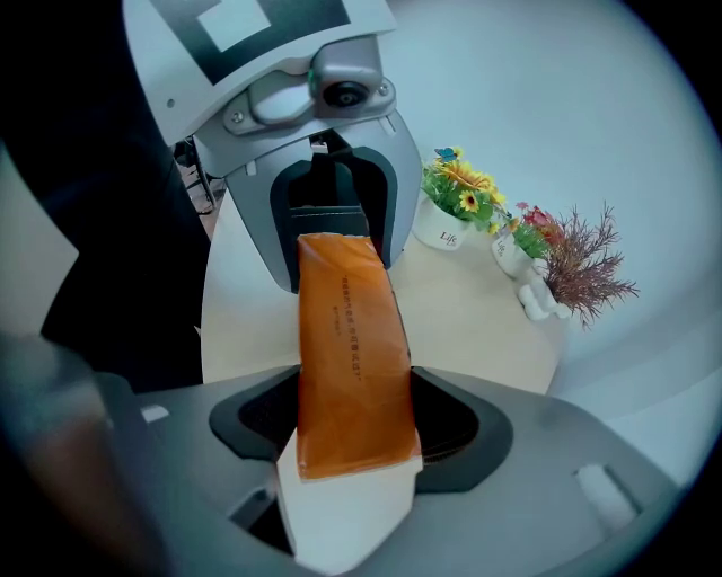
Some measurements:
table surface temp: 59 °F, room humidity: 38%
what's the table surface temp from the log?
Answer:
59 °F
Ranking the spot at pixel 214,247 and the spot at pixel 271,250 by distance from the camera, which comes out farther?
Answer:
spot at pixel 214,247
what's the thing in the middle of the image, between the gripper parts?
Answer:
It's an orange packet with a line of dark printed text on it.
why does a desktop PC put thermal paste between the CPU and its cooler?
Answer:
It fills the tiny air gaps between the two surfaces so heat transfers to the cooler better.
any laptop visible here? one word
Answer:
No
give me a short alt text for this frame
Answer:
Gripper view over a table
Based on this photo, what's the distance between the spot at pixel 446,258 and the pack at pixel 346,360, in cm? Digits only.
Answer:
31.5
